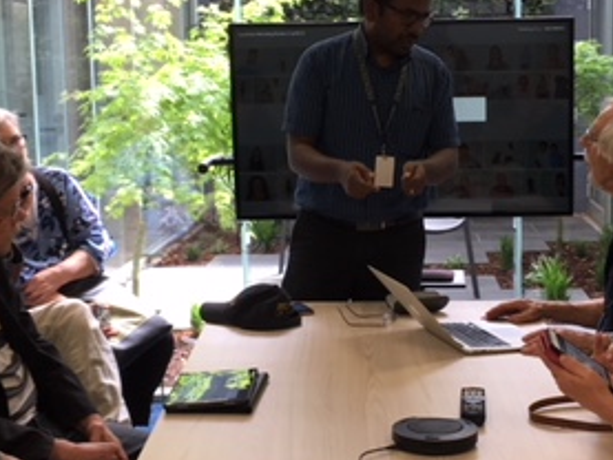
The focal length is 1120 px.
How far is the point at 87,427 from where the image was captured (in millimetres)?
3075

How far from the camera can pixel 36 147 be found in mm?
5844

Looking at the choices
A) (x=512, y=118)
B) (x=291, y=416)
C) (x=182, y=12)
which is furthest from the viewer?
(x=182, y=12)

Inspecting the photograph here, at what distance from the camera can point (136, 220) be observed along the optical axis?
6.03 metres

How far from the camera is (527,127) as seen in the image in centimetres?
512

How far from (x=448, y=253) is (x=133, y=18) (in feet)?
6.90

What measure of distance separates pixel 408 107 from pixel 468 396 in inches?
63.4

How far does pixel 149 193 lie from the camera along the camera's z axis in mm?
5954

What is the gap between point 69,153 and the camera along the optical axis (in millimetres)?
5949

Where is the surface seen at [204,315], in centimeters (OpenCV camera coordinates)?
(-30, 25, 334)

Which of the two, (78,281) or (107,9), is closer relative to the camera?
(78,281)

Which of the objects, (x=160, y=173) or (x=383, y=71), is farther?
(x=160, y=173)

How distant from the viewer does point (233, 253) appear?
6105 mm

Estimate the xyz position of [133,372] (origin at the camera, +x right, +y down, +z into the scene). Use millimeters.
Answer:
(-626, 519, 4162)

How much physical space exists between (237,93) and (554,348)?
3037mm

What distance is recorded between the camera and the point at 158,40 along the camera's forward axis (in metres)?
5.97

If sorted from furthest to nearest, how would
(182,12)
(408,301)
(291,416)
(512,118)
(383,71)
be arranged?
(182,12) → (512,118) → (383,71) → (408,301) → (291,416)

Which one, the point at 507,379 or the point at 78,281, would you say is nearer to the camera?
the point at 507,379

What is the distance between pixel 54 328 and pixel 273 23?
2.11m

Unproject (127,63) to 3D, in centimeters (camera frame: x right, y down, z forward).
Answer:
(-94, -88, 596)

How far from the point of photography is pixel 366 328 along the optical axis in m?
3.28

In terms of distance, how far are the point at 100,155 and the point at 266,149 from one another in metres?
1.02

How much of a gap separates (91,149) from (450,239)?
1.89m
